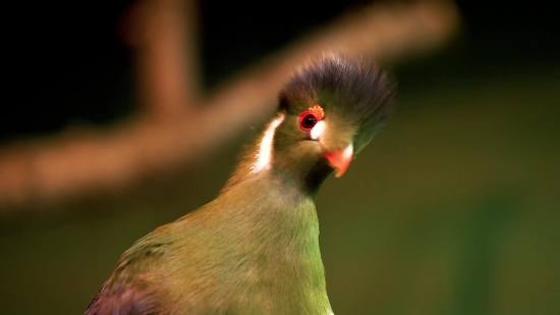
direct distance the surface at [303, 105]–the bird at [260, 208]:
6.5 cm
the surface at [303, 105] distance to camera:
45.3 cm
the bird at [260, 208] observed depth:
44.7 cm
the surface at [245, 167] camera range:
47.3 cm
